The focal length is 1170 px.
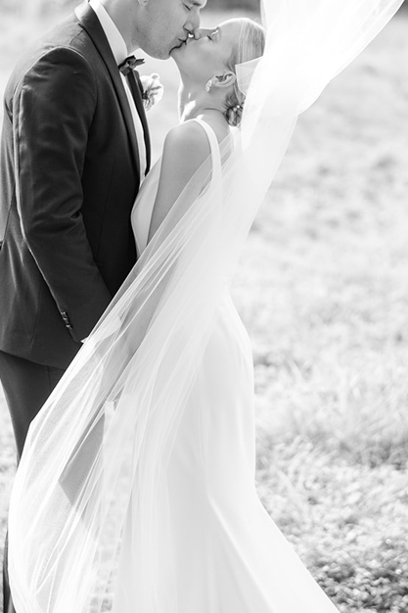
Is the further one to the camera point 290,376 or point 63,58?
point 290,376

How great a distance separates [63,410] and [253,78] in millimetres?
1090

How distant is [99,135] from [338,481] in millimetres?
2713

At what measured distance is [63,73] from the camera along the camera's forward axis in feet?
10.3

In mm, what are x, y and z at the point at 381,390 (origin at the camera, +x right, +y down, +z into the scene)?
(954, 450, 6327)

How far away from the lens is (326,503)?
5.28 m

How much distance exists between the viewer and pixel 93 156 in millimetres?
3267

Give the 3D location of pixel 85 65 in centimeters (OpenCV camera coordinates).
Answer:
(-32, -65, 315)

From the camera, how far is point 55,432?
3.30m

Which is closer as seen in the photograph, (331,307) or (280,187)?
(331,307)

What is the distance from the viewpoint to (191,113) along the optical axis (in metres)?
3.42

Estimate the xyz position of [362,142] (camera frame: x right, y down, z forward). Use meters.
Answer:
(1.55, -1.60, 11.45)

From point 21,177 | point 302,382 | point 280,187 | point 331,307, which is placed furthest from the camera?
point 280,187

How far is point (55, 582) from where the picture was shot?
10.8 ft

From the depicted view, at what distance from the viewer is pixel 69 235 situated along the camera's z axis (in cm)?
314

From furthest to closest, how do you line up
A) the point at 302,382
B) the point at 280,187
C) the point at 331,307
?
the point at 280,187 → the point at 331,307 → the point at 302,382

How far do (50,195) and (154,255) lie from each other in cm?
36

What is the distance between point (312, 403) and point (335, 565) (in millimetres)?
1428

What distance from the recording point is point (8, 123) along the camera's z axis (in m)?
3.31

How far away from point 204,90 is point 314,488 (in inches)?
100

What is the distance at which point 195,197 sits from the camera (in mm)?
3254

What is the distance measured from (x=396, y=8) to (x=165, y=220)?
892 millimetres

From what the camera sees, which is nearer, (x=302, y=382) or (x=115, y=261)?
(x=115, y=261)
